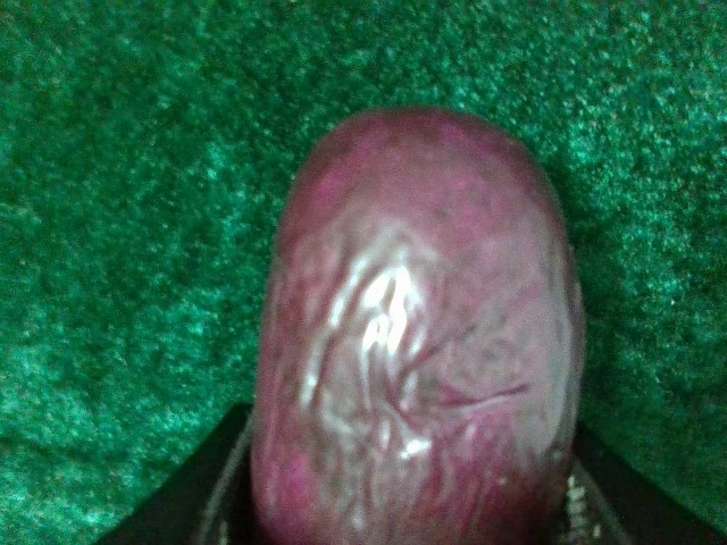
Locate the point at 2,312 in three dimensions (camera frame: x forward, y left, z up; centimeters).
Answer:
(12.3, 6.4, -0.7)

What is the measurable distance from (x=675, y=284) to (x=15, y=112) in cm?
12.3

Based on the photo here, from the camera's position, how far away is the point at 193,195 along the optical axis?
12.1 cm

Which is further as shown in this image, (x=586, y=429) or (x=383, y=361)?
(x=586, y=429)

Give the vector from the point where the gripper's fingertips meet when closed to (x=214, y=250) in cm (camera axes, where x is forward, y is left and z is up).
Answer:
(0.3, 3.0, 3.4)

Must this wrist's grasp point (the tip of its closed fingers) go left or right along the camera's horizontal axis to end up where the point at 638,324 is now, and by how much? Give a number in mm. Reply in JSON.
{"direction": "right", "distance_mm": 51}

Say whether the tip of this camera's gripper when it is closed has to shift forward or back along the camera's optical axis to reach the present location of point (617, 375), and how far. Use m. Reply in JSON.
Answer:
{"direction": "forward", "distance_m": 0.019}

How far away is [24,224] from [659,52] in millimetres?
115

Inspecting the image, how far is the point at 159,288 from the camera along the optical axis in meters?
0.124

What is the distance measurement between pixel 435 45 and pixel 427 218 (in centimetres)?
5.3

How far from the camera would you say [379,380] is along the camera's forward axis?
7.6 centimetres

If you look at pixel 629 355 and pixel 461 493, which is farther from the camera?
pixel 629 355

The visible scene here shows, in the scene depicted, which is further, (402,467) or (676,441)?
(676,441)

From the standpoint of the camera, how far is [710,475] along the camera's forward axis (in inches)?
3.46

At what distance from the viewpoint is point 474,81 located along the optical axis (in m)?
0.122

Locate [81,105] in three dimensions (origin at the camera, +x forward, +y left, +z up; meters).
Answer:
(0.115, 0.047, 0.028)

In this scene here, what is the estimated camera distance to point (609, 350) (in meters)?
0.137

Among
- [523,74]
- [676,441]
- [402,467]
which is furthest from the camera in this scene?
[523,74]

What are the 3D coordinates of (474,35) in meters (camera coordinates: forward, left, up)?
(0.120, -0.019, 0.041)

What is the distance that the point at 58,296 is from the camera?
123 millimetres

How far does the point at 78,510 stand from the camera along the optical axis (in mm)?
82

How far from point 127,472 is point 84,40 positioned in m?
0.069

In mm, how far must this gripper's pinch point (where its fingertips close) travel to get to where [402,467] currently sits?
45

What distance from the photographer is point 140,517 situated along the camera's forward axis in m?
0.090

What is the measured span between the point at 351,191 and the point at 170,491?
48 mm

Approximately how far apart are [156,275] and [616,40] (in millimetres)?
91

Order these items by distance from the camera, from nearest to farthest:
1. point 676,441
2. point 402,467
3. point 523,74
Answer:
point 402,467 → point 676,441 → point 523,74
